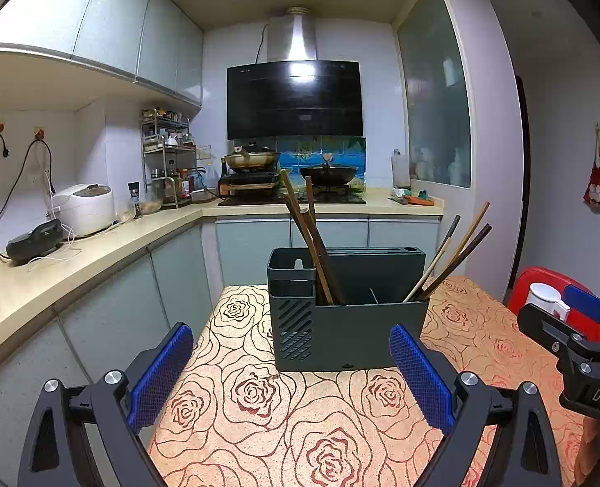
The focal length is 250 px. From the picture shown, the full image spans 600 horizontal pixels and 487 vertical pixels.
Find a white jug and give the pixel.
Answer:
(546,298)

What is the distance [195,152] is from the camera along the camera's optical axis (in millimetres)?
1573

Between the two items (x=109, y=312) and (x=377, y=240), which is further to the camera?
(x=377, y=240)

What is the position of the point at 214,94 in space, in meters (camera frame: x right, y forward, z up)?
(-0.591, 1.491, 1.069)

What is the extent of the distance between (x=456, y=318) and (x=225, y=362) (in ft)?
1.459

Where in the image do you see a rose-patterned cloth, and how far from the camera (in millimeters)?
(273,427), 237 millimeters

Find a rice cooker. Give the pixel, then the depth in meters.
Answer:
(83, 208), 0.700 meters

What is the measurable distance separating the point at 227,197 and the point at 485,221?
1444mm

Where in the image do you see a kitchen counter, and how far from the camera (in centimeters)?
(85, 255), 52.7 centimeters

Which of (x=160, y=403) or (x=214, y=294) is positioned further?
(x=214, y=294)

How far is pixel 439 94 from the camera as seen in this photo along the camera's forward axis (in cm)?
99.0

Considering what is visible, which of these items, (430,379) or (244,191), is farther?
(244,191)

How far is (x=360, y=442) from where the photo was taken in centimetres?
21.1

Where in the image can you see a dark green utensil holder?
(347, 309)

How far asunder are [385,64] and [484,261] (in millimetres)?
1439

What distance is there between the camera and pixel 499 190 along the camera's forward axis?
2.633ft

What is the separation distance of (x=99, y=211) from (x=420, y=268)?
1.094 meters

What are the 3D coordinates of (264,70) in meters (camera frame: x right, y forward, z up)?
(-0.214, 1.333, 1.112)

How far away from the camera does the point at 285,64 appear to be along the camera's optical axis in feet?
4.319

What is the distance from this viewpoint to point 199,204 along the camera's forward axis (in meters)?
1.352

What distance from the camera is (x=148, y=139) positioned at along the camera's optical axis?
1.156 m

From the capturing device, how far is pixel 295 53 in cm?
132.5
